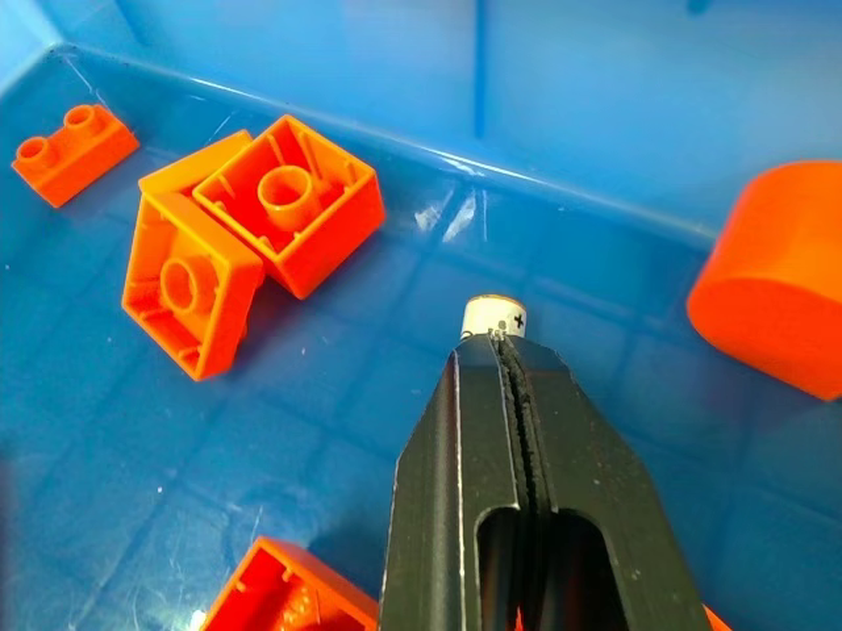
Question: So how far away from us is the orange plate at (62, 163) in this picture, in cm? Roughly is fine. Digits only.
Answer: 16

